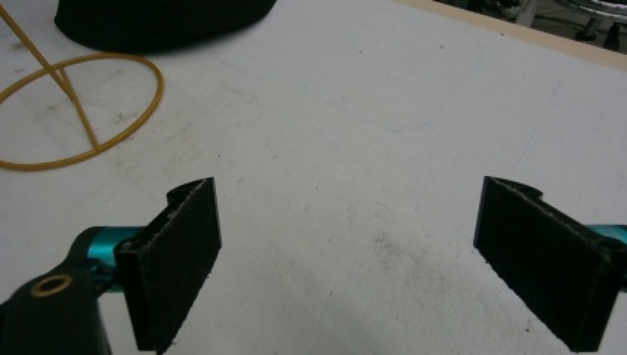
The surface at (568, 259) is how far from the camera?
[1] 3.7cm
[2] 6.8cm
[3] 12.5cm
[2]

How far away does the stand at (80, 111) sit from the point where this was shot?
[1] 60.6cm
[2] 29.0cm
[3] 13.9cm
[2]

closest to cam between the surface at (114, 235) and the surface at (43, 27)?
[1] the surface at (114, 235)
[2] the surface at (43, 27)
[1]

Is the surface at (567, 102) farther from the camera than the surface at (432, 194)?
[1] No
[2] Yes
[2]

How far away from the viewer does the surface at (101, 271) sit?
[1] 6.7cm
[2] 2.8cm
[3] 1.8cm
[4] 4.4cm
[1]

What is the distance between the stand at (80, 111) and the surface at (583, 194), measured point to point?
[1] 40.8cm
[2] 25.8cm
[1]

